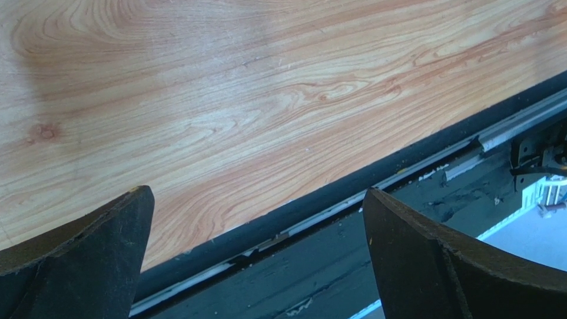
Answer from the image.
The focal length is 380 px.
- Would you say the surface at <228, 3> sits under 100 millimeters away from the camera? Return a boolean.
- False
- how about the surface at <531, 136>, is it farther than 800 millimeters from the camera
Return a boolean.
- False
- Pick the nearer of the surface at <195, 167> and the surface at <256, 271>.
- The surface at <195, 167>, by the look of it.
